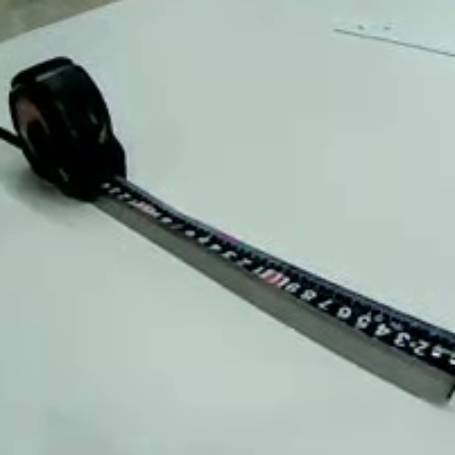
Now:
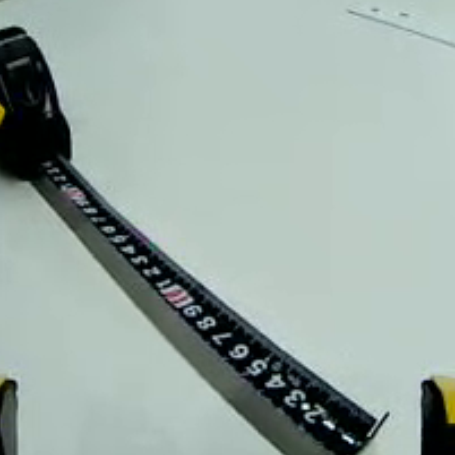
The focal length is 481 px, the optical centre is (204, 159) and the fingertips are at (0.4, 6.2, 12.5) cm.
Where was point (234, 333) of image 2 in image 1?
[334, 299]
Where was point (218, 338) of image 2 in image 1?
[323, 305]
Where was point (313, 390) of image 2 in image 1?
[415, 330]
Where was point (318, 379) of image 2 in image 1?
[417, 320]
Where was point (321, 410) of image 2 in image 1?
[425, 344]
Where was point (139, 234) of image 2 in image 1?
[218, 233]
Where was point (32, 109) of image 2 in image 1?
[92, 134]
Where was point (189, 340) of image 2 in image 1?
[295, 314]
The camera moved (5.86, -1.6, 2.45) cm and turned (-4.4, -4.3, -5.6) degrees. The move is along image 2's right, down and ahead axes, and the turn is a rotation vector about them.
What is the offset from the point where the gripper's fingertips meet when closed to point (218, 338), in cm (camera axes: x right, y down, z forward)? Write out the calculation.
In image 1: (323, 305)
Lens distortion: noticeable, but triangulation still works here
Without the rotation = (323, 305) rotated by (4.4, 4.3, 5.6) degrees = (346, 281)
Parallax in x = 346 - 218 = 128 px
Pixels from centre = 346 - 204 = 142 px
Depth = (focal length * move right - pixels from centre * move ahead) / parallax = (481 * 5.86 - 142 * 2.45) / 128 = (2818.66 - 347.9) / 128 = 2470.76 / 128 = 19.3 cm
Right of the camera ≈ 0.6 cm
Down from the camera ≈ 7.5 cm
Offset = (right, down, depth) - fingertips = (0.6, 7.5, 19.3) - (0.4, 6.2, 12.5) = (0.2, 1.3, 6.8) cm
Would closing now pinch that exact spot? no
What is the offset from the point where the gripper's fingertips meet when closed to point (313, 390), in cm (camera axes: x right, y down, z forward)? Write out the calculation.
In image 1: (415, 330)
Lens distortion: too large to triangulate
Estimated depth ≈ 16.0 cm
Right of the camera ≈ 4.0 cm
Down from the camera ≈ 8.5 cm
Offset = (right, down, depth) - fingertips = (4.0, 8.5, 16.0) - (0.4, 6.2, 12.5) = (3.6, 2.3, 3.5) cm
Would closing now pinch that exact spot? no
